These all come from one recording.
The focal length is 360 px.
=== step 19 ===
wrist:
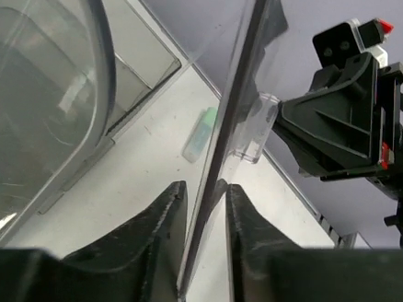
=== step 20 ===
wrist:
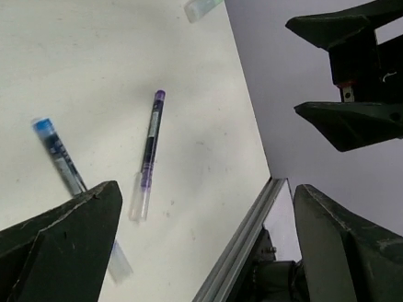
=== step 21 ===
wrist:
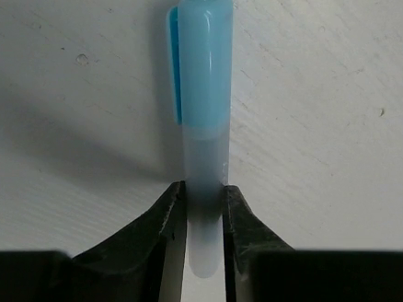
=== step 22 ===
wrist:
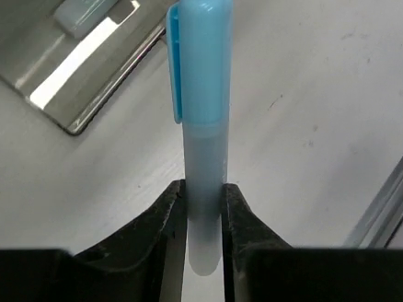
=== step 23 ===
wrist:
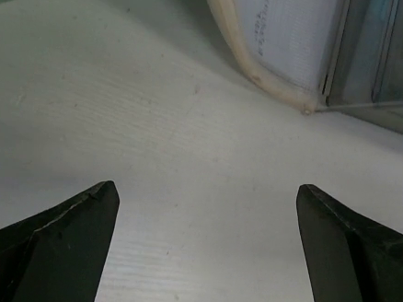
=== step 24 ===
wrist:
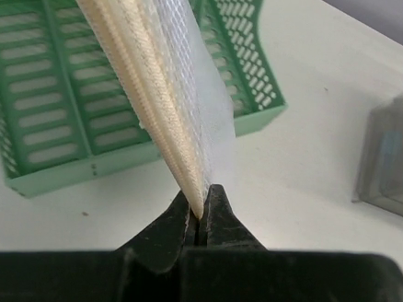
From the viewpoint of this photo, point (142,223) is four hundred fifty-seven millimetres away.
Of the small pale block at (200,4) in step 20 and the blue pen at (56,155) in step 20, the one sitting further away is the small pale block.
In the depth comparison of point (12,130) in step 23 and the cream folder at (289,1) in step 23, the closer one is point (12,130) in step 23.
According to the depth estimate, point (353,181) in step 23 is three hundred twenty-seven millimetres from the camera.
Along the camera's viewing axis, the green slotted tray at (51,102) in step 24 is four hundred sixty-eight millimetres out.
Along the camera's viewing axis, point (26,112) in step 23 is two hundred twenty millimetres out.
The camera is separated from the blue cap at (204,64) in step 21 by one hundred twelve millimetres.
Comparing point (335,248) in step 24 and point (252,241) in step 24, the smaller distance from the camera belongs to point (252,241) in step 24.
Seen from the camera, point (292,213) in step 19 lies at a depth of six hundred nineteen millimetres.
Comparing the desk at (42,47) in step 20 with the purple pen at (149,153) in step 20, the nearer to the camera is the desk.
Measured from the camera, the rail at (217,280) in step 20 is four hundred forty-three millimetres away.
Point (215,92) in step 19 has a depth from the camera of six hundred fifty-eight millimetres.
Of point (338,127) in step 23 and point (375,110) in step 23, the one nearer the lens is point (375,110) in step 23.
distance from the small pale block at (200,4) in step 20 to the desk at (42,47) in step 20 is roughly two hundred eighty-seven millimetres
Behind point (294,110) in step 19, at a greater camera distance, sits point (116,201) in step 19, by one hundred eighty-three millimetres.
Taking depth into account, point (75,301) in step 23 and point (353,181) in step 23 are two hundred eighty-two millimetres apart.
